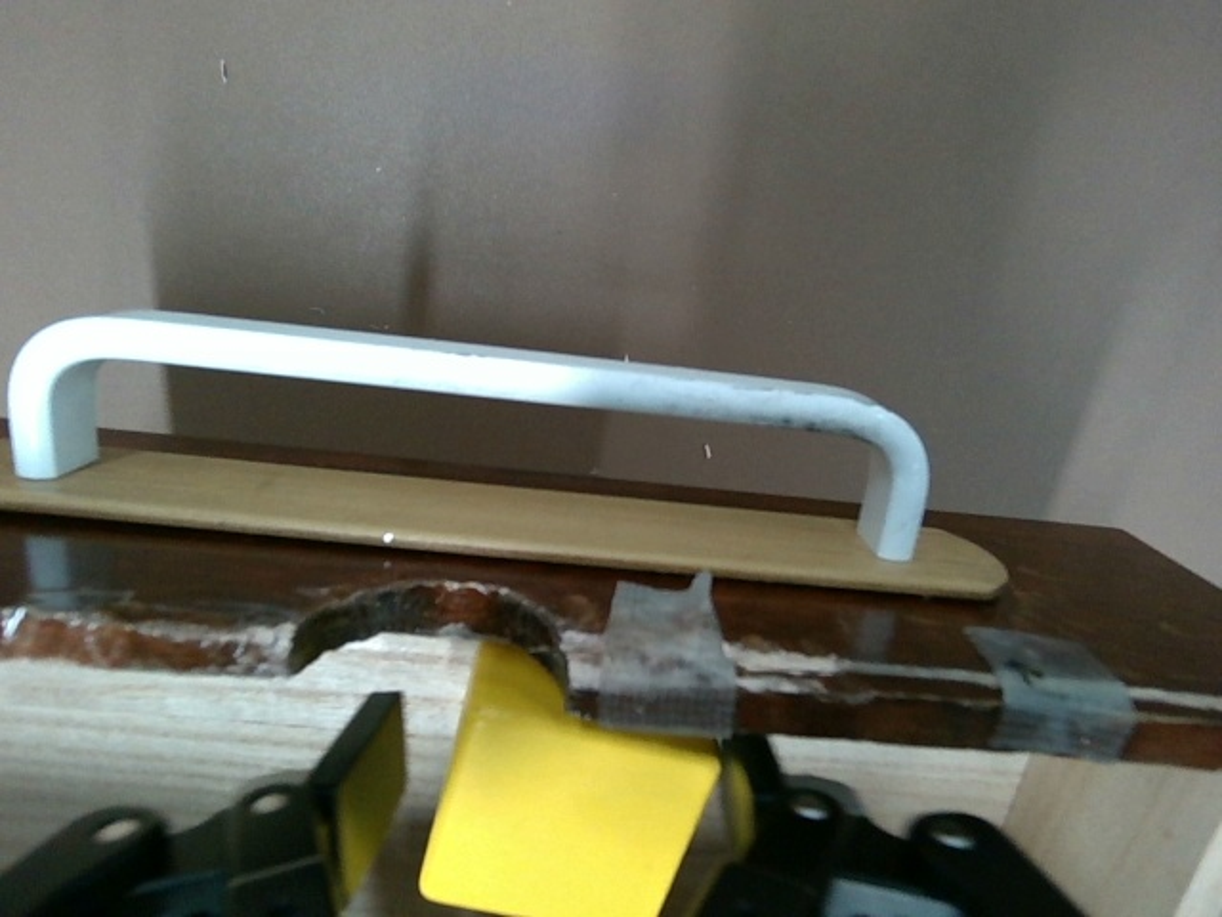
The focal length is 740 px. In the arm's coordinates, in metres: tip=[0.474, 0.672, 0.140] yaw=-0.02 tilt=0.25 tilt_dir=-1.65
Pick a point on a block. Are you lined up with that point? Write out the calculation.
Block: at (564, 803)
Going straight down, the gripper lands at: (567, 730)
Error right in the image ≈ 0.001 m
Error up in the image ≈ 0.005 m (measured in the arm's xy plane; from this camera angle, the point appears below the landing spot)
Image right, in the arm's axes = (cos(yaw), sin(yaw)) = (cos(-0.02), sin(-0.02)) = (1.000, -0.020)
Image up, in the arm's axes = (-sin(yaw), cos(yaw)) = (0.020, 1.000)
Move = error right × image right + error up × image up = 0.001 × (1.000, -0.020) + 0.005 × (0.020, 1.000) = (0.001, 0.005) m
Target = tip + move = (0.474, 0.672) + (0.001, 0.005) = (0.475, 0.677) m
Length of the move = √(0.001² + 0.005²) = 0.005 m
Lined up (within 0.02 m)? 0.005 < 0.02, so yes
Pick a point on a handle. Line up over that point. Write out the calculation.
Handle: at (478, 375)
Going straight down, the gripper lands at: (567, 730)
Error right in the image ≈ -0.013 m
Error up in the image ≈ 0.082 m
Image right, in the arm's axes = (cos(yaw), sin(yaw)) = (cos(-0.02), sin(-0.02)) = (1.000, -0.020)
Image up, in the arm's axes = (-sin(yaw), cos(yaw)) = (0.020, 1.000)
Move = error right × image right + error up × image up = -0.013 × (1.000, -0.020) + 0.082 × (0.020, 1.000) = (-0.011, 0.082) m
Target = tip + move = (0.474, 0.672) + (-0.011, 0.082) = (0.463, 0.754) m
Length of the move = √((-0.011)² + 0.082²) = 0.083 m
Lined up before moving (within 0.02 m)? 0.083 ≥ 0.02, so no
